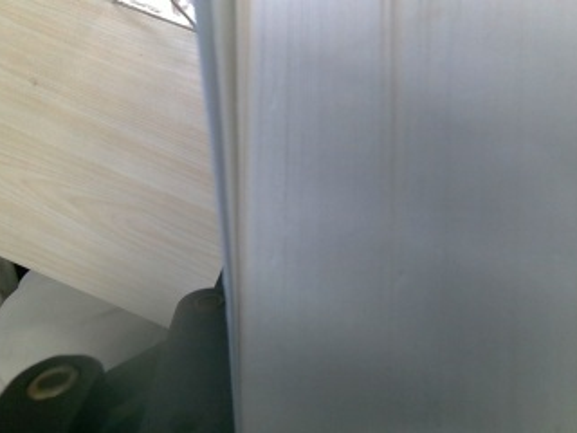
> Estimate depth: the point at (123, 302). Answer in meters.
Approx. 0.338 meters
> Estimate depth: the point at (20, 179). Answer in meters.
Approx. 0.337 meters
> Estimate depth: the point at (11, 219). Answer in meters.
Approx. 0.341 meters
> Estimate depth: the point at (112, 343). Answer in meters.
Approx. 0.420 meters
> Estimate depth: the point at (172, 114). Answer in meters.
Approx. 0.316 meters
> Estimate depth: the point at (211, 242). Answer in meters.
Approx. 0.325 meters
